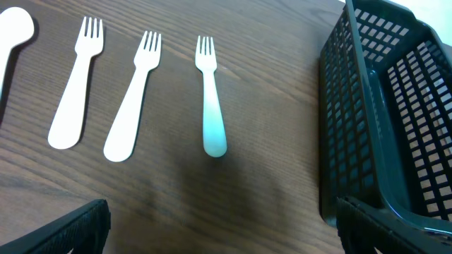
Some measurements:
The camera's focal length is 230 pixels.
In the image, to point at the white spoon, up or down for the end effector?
Up

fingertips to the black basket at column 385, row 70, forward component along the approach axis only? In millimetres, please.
274 millimeters

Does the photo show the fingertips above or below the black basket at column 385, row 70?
Below

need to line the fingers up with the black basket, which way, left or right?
Right

